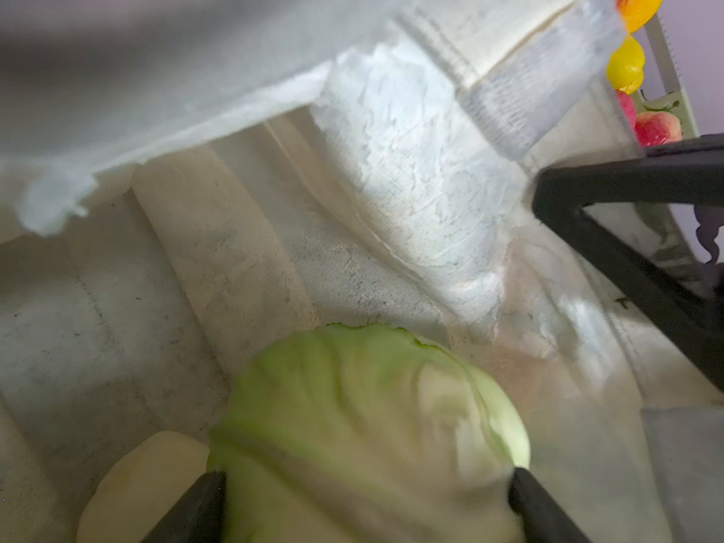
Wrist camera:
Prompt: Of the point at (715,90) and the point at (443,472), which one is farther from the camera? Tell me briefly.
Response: The point at (715,90) is the more distant one.

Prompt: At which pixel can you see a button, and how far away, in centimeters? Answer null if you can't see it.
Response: null

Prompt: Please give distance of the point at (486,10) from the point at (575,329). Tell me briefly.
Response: They're about 10.6 cm apart.

